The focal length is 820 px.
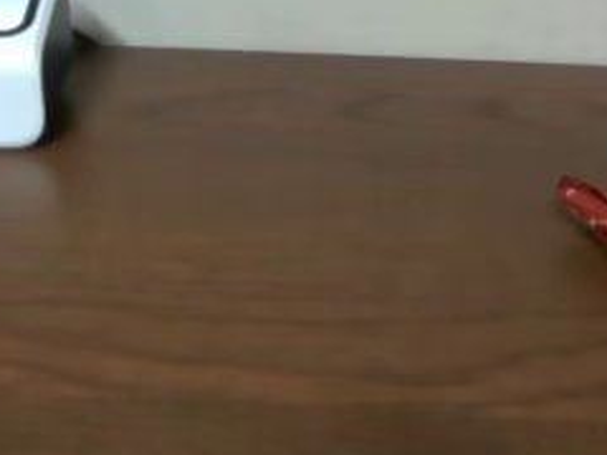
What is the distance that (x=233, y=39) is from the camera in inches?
23.61

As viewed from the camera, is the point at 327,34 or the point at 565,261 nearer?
the point at 565,261

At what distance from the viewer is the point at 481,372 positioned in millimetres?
337

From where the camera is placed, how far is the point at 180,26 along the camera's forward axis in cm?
59.7

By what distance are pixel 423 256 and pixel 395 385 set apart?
3.47 inches

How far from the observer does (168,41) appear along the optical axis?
0.604 m

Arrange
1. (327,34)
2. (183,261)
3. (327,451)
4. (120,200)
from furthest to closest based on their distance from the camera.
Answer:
(327,34)
(120,200)
(183,261)
(327,451)

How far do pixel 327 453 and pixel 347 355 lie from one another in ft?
0.167

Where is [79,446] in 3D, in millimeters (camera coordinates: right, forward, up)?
(-81, 304, -79)

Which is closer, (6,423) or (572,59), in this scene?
(6,423)

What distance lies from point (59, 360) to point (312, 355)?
0.103m

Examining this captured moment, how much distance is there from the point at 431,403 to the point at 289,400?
0.181 ft

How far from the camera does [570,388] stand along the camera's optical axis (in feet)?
1.087

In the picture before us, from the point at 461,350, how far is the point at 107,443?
147 millimetres

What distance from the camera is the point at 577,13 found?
1.881 ft

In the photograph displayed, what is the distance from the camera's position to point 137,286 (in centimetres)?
37.9

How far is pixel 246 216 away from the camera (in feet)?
1.403

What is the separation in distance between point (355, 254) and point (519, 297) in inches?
3.16

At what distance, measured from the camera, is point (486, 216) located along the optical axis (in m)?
0.431

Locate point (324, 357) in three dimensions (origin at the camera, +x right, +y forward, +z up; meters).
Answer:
(0.009, 0.344, -0.053)

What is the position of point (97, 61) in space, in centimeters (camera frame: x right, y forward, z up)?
(-14.7, 58.3, 11.9)

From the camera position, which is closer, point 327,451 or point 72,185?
point 327,451

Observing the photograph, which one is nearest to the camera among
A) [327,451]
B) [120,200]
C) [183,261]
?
[327,451]
